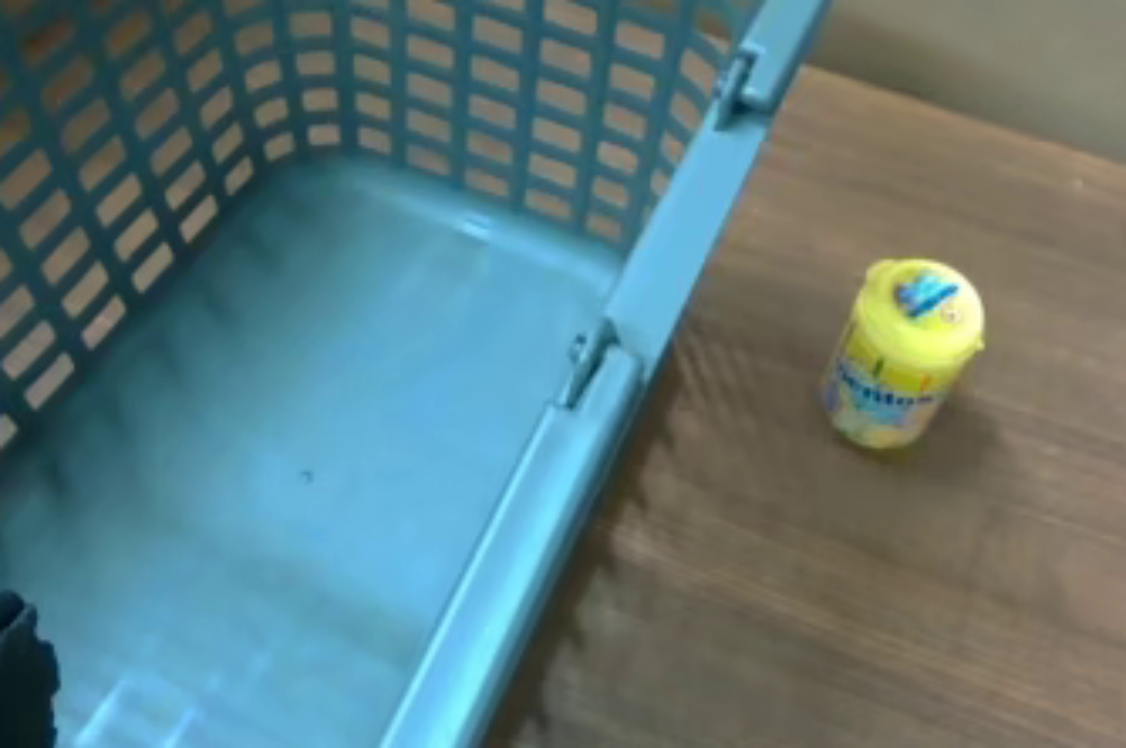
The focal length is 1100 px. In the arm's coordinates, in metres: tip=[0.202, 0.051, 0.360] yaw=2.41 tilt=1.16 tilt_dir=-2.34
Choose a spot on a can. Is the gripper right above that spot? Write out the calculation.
Can: at (915, 331)
Where the gripper would land: below the image
Gap right in the image ≈ 0.162 m
Gap up in the image ≈ 0.253 m
Image right, in the arm's axes = (cos(yaw), sin(yaw)) = (cos(2.41), sin(2.41)) = (-0.744, 0.668)
Image up, in the arm's axes = (-sin(yaw), cos(yaw)) = (-0.668, -0.744)
Move = gap right * image right + gap up * image up = 0.162 * (-0.744, 0.668) + 0.253 * (-0.668, -0.744) = (-0.290, -0.080) m
New position = tip + move = (0.202, 0.051) + (-0.290, -0.080) = (-0.088, -0.029) m
Distance to move = sqrt((-0.290)^2 + (-0.080)^2) = 0.301 m
Lined up (within 0.02 m)? 0.301 >= 0.02, so no
